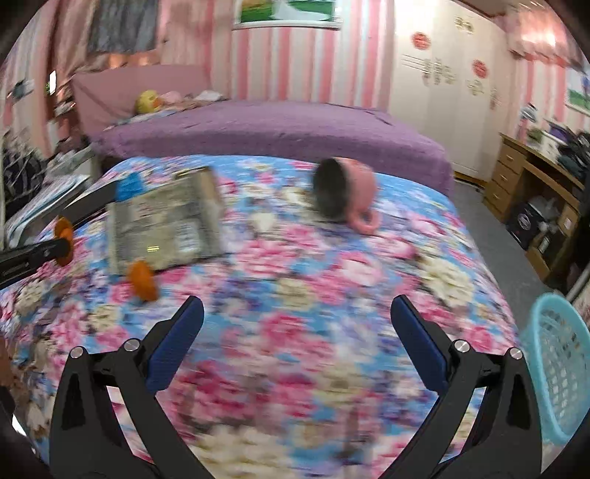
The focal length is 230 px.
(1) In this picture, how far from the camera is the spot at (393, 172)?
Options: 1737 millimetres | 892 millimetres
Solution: 892 millimetres
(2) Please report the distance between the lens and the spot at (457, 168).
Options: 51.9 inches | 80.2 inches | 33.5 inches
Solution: 80.2 inches
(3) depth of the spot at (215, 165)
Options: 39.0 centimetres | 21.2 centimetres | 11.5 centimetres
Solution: 39.0 centimetres
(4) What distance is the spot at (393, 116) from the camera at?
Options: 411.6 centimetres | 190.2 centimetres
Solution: 190.2 centimetres
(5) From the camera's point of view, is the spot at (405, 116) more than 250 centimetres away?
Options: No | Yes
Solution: No
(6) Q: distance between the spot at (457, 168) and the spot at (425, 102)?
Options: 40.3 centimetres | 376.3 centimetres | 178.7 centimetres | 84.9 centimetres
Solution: 84.9 centimetres
